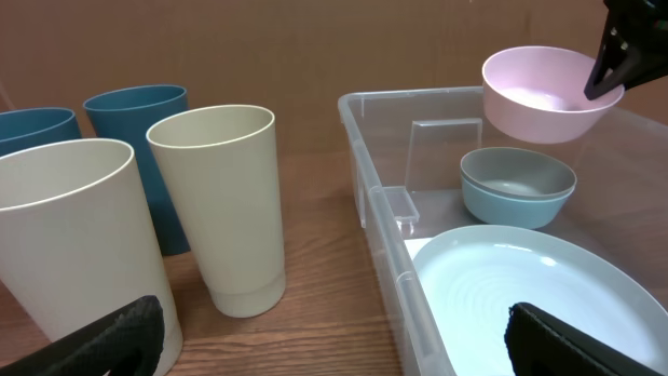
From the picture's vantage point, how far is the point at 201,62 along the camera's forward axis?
1.757 ft

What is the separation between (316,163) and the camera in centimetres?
57.9

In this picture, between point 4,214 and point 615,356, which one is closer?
point 615,356

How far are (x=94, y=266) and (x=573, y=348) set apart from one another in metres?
0.215

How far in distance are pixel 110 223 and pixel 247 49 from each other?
0.413 m

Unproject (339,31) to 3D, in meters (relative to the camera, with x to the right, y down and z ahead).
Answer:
(0.009, -0.237, 0.534)

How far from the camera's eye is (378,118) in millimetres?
432

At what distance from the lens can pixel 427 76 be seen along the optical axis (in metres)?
0.580

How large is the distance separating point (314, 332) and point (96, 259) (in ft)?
0.567

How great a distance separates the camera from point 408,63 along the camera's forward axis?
0.567 meters

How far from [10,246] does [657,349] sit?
39.6 centimetres

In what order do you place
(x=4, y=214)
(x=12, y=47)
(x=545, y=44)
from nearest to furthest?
(x=4, y=214) → (x=12, y=47) → (x=545, y=44)

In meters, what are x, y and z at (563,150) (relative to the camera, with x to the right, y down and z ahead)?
(0.282, -0.046, 0.423)

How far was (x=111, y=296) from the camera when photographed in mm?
202

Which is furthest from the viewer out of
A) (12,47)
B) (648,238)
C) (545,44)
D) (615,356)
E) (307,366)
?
(545,44)

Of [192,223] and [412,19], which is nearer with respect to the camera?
[192,223]

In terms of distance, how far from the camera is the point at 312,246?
1.286 feet

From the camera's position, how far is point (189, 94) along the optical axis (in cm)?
55.7

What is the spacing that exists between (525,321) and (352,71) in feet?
1.729

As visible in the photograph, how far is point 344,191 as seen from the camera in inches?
19.42

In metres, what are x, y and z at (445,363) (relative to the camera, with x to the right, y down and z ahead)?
(0.041, 0.065, 0.128)

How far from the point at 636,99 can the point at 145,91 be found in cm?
80.4

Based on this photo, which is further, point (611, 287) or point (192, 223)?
point (611, 287)
